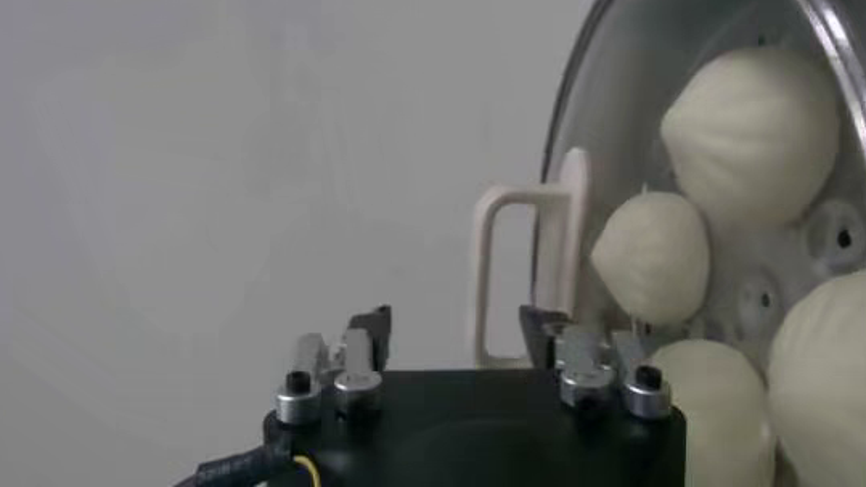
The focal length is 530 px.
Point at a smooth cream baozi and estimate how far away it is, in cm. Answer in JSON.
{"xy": [751, 119], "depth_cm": 20.8}
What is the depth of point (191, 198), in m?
0.535
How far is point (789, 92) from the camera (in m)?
0.204
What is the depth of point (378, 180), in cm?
54.2
